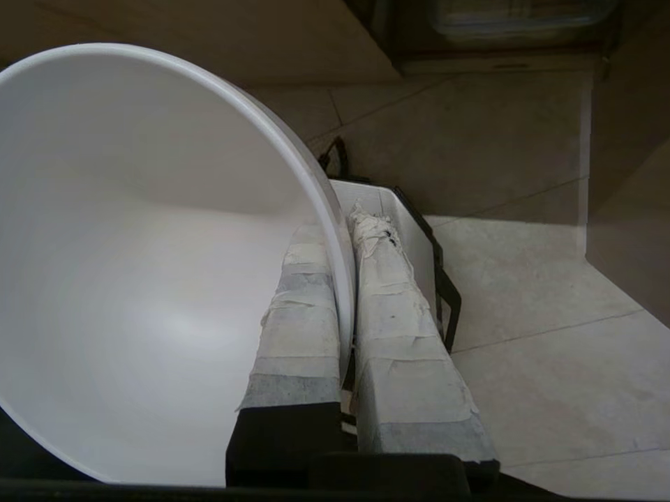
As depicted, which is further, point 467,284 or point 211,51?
point 467,284

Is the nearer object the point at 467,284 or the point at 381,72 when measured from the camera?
the point at 381,72

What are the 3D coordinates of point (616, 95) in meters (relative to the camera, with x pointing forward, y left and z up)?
(0.846, -0.508, 0.282)

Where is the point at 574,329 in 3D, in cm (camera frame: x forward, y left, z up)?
(114.6, -58.7, -19.5)

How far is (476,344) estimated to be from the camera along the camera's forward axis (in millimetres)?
1225

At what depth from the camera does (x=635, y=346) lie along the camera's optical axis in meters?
1.112

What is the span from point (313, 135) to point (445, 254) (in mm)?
483

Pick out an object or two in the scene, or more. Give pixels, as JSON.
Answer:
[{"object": "dish", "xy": [121, 265]}]

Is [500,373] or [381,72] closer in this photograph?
[381,72]

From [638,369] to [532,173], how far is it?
0.533 metres

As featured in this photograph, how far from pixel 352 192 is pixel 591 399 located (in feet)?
2.628

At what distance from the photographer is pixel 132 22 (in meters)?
0.661

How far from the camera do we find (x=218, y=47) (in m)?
0.801

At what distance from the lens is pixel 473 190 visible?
115.9cm

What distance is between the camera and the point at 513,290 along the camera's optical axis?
117.2 centimetres

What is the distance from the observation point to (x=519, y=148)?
111.1 cm

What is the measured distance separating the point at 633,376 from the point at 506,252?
1.371ft

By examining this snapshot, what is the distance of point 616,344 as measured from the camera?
1.123 m
